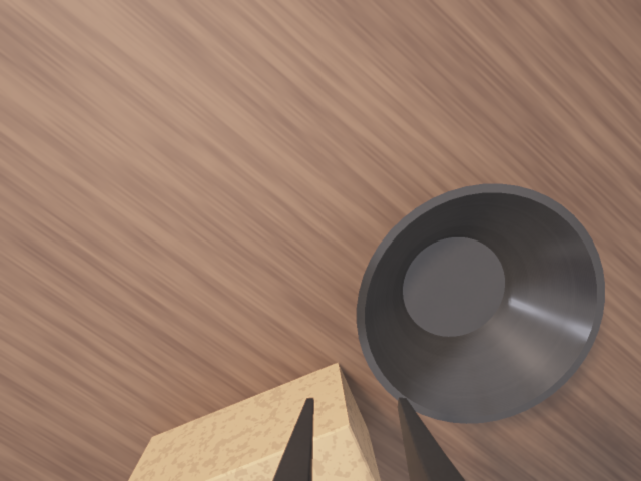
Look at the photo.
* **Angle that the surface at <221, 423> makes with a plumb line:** 0°
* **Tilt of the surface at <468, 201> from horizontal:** 54°
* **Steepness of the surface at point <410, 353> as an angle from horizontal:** 51°
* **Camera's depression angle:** 78°
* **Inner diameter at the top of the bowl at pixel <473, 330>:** 3.9 in
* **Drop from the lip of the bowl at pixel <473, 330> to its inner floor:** 1.2 in
